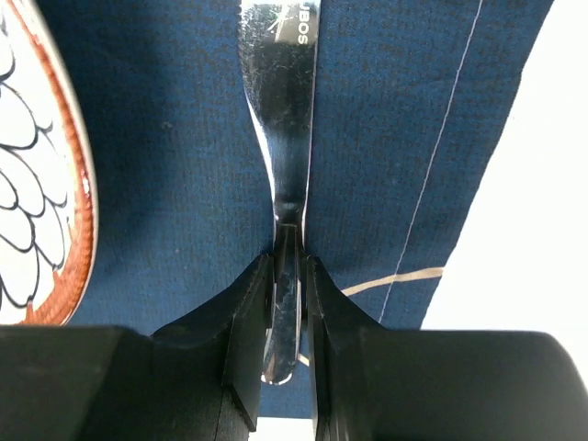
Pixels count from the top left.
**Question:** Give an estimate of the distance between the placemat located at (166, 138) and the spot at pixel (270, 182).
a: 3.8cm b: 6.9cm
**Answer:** a: 3.8cm

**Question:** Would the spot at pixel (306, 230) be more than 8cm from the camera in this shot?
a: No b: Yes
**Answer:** b: Yes

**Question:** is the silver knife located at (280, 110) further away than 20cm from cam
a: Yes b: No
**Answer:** b: No

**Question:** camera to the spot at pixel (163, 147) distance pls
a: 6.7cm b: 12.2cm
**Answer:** b: 12.2cm

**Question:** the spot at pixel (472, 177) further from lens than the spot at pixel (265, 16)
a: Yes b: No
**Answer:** a: Yes

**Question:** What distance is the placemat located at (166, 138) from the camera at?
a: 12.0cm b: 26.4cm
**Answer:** a: 12.0cm

